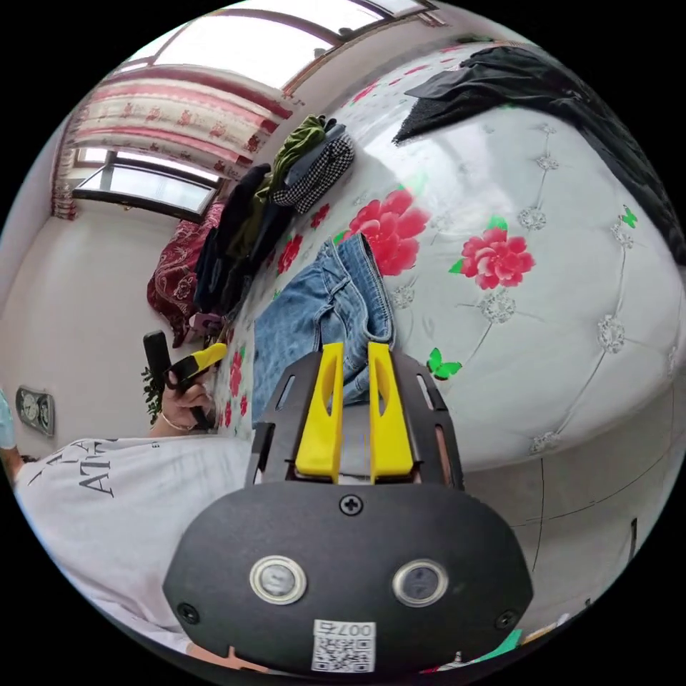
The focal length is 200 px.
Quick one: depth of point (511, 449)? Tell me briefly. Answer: Depth: 5.0 in.
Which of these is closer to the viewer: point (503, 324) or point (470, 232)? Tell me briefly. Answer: Going with point (503, 324).
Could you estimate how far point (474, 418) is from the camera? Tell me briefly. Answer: Close to 6.3 in.
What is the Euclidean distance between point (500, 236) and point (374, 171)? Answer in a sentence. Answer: My estimate is 13.5 in.
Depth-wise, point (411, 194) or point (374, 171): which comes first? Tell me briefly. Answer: Point (411, 194), by the look of it.
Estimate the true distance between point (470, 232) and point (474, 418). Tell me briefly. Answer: 8.1 in
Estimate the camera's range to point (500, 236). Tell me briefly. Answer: Estimated at 6.2 in.
